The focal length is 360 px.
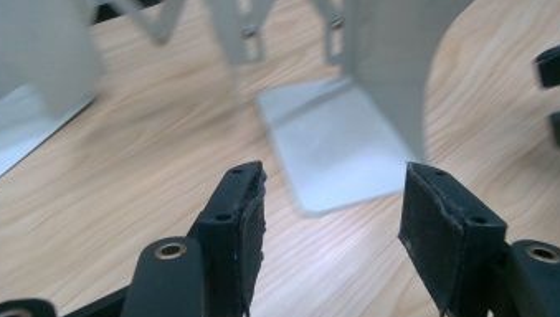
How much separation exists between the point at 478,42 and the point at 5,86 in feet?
1.467

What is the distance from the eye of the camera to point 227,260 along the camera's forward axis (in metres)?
0.075

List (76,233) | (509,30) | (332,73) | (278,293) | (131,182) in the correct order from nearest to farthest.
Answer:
(278,293)
(76,233)
(131,182)
(332,73)
(509,30)

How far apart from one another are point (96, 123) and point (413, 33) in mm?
246

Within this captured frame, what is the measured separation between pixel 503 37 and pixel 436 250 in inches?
13.90

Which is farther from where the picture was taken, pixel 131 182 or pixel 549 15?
pixel 549 15

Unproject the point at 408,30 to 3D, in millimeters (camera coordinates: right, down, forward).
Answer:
(78, -78, 216)

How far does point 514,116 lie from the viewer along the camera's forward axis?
25.8 cm

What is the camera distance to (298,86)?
30.9 cm

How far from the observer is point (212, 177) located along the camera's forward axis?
9.43 inches

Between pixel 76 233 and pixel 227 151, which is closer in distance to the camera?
pixel 76 233

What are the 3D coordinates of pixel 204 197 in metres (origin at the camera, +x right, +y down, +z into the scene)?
(-0.047, 0.025, 0.227)

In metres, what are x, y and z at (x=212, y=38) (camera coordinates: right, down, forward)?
(-0.072, -0.127, 0.391)

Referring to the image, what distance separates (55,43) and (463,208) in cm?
30.0

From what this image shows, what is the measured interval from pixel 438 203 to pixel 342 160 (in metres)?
0.159

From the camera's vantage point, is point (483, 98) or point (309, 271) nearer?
point (309, 271)

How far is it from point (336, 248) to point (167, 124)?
168 millimetres

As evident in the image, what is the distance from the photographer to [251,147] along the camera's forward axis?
0.258 meters

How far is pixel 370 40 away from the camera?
261 millimetres

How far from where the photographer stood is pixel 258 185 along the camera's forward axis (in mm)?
97

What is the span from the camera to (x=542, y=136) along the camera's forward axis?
0.240m

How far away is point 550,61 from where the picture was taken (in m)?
0.218

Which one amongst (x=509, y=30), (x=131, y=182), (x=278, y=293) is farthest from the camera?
(x=509, y=30)
